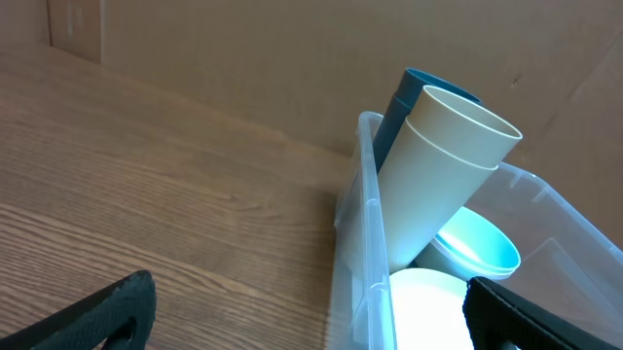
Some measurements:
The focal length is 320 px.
Current distance from fingertips to the container near (568, 277)? Use m. 0.392 m
